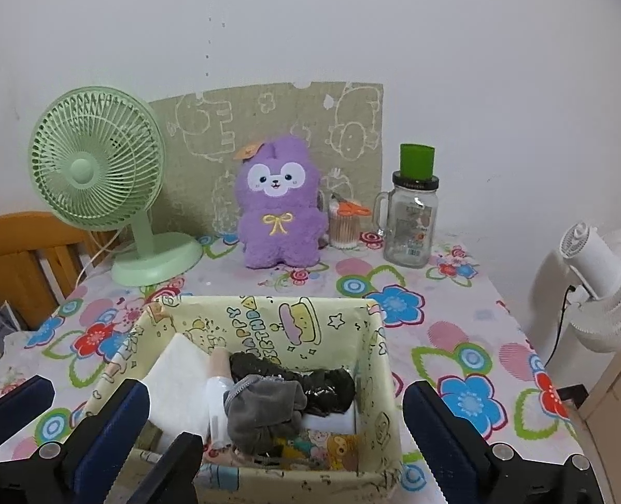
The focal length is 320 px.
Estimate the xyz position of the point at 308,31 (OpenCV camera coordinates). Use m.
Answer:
(0.008, -0.381, 0.453)

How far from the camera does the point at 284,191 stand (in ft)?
1.571

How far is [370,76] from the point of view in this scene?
0.491 metres

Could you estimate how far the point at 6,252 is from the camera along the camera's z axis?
584mm

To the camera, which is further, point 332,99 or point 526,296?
point 526,296

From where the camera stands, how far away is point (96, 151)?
12.65 inches

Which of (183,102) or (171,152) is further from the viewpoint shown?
(171,152)

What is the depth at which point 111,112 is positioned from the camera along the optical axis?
314 millimetres

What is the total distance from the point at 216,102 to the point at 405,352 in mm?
496

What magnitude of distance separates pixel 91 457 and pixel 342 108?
56.7 cm

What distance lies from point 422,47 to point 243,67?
0.315 meters

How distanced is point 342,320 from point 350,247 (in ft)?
0.998

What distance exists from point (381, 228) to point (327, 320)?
0.337 m

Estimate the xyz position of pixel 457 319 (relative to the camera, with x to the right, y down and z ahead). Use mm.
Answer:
(192, 81, 375)

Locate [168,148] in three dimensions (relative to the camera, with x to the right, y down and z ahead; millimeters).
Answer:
(-262, -205, 543)

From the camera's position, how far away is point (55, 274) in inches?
24.68

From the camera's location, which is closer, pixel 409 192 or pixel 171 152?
pixel 409 192

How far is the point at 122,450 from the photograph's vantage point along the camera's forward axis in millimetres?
70

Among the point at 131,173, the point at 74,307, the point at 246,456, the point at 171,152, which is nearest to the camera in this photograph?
the point at 246,456

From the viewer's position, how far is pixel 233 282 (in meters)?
0.461

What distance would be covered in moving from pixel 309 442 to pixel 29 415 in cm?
18.1

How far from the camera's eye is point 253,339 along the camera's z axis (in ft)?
0.873

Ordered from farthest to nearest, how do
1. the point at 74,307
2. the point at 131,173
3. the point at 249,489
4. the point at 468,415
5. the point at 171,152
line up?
the point at 171,152 > the point at 74,307 > the point at 131,173 > the point at 468,415 > the point at 249,489
